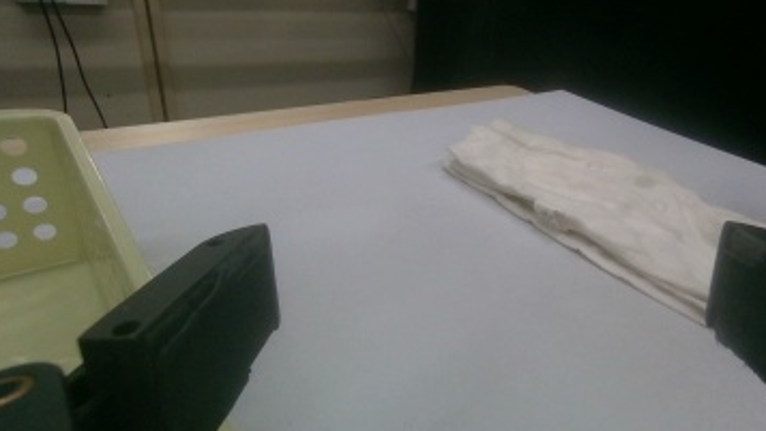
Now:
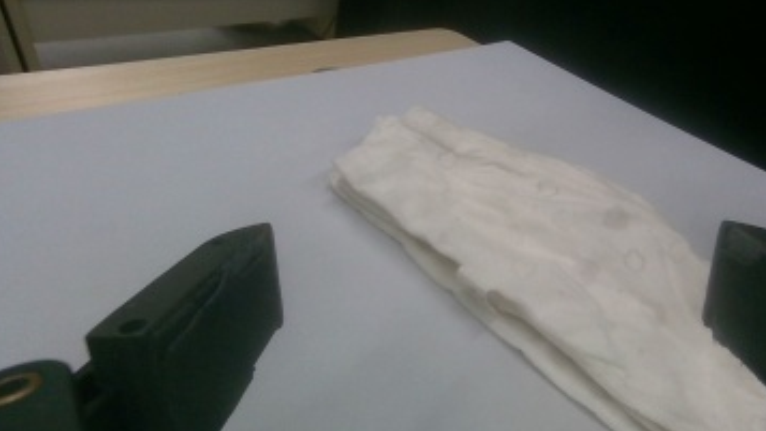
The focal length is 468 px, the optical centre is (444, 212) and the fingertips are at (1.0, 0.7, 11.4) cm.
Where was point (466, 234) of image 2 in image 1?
[538, 188]
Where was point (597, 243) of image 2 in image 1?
[631, 195]
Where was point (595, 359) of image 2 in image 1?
[628, 249]
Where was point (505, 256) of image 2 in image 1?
[565, 197]
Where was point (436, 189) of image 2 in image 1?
[515, 167]
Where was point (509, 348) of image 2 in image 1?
[570, 250]
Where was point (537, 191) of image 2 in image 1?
[586, 167]
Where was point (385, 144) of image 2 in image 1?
[480, 141]
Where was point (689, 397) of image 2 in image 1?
[694, 275]
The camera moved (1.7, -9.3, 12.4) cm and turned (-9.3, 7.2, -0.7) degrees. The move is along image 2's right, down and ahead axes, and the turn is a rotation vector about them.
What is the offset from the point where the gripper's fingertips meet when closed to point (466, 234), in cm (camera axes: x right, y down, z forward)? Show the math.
Same point in image 1: (538, 188)
Lens distortion: small
Without the rotation = (538, 188) rotated by (9.3, -7.2, 0.7) degrees = (480, 112)
Parallax in y = 112 - 234 = -122 px
Pixels from centre = 112 - 212 = -100 px
Depth = (focal length * move down - pixels from centre * move ahead) / parallax = (468 * (-9.3) - (-100) * 12.4) / (-122) = (-4352.4 - (-1240)) / (-122) = -3112.4 / (-122) = 25.5 cm
Right of the camera = (x - centre x) * depth / focal length = (466 - 444) * 25.5 / 468 = 1.2 cm
Down from the camera = (y - centre y) * depth / focal length = (234 - 212) * 25.5 / 468 = 1.2 cm
Offset = (right, down, depth) - fingertips = (1.2, 1.2, 25.5) - (1.0, 0.7, 11.4) = (0.2, 0.5, 14.1) cm
Is that point where the fingertips would close? no
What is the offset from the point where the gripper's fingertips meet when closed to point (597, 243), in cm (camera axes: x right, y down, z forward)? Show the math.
Same point in image 1: (631, 195)
Lens distortion: small
Without the rotation = (631, 195) rotated by (9.3, -7.2, 0.7) degrees = (569, 122)
Parallax in y = 122 - 243 = -121 px
Pixels from centre = 122 - 212 = -90 px
Depth = (focal length * move down - pixels from centre * move ahead) / parallax = (468 * (-9.3) - (-90) * 12.4) / (-121) = (-4352.4 - (-1116)) / (-121) = -3236.4 / (-121) = 26.7 cm
Right of the camera = (x - centre x) * depth / focal length = (597 - 444) * 26.7 / 468 = 8.7 cm
Down from the camera = (y - centre y) * depth / focal length = (243 - 212) * 26.7 / 468 = 1.8 cm
Offset = (right, down, depth) - fingertips = (8.7, 1.8, 26.7) - (1.0, 0.7, 11.4) = (7.7, 1.1, 15.3) cm
Is that point where the fingertips would close? no
